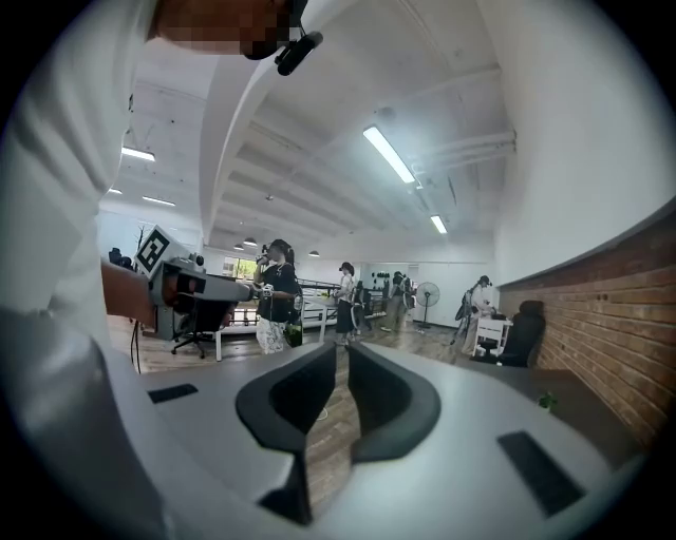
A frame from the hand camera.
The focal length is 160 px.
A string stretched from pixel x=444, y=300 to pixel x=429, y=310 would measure 0.59 meters.
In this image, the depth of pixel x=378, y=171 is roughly 2.94 meters.
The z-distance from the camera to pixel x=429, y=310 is 4.77 meters.
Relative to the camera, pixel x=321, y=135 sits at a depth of 2.16 meters.
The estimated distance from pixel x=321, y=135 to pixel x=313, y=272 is 4.42 meters.
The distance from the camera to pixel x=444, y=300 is 4.53 meters.
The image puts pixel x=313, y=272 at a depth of 5.79 meters.
